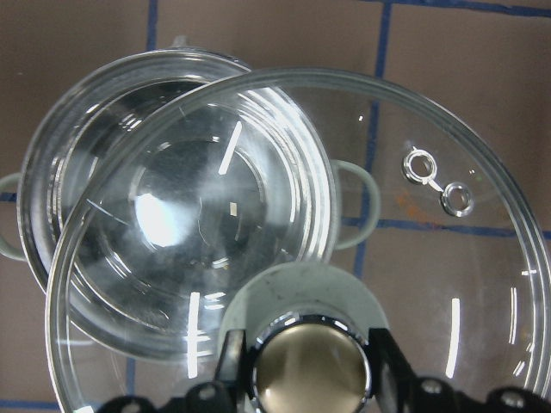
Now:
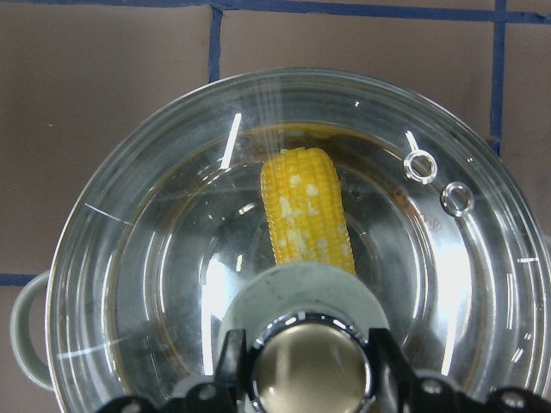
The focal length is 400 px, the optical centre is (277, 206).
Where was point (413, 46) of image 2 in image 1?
[314, 20]
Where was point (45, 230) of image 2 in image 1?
[18, 156]
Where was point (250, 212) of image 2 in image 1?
[171, 147]
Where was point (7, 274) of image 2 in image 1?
out of view
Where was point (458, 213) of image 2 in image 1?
moved
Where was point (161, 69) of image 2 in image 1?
[109, 30]
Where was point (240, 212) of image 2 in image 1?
[162, 146]
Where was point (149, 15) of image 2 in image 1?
out of view
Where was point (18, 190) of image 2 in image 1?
out of view
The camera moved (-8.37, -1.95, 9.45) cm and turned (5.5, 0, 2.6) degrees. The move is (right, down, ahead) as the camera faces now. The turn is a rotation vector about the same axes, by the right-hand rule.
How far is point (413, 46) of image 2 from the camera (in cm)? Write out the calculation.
Same point in image 1: (314, 20)
Lens distortion: small
With the camera's turn undone = (314, 20) rotated by (-5.5, 0, -2.6) degrees = (305, 63)
Disparity in x = 305 - 413 = -108 px
Pixels from centre = 305 - 277 = 28 px
Depth = (focal length · move right - pixels from centre · move ahead) / disparity = (400 · (-8.37) - 28 · 9.45) / (-108) = (-3348 - 264.6) / (-108) = -3612.6 / (-108) = 33.4 cm
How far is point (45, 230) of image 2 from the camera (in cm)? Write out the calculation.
Same point in image 1: (18, 156)
Lens distortion: small
With the camera's turn undone = (18, 156) rotated by (-5.5, 0, -2.6) degrees = (18, 206)
Disparity in x = 18 - 45 = -27 px
Pixels from centre = 18 - 277 = -259 px
Depth = (focal length · move right - pixels from centre · move ahead) / disparity = (400 · (-8.37) - (-259) · 9.45) / (-27) = (-3348 - (-2447.55)) / (-27) = -900.45 / (-27) = 33.4 cm
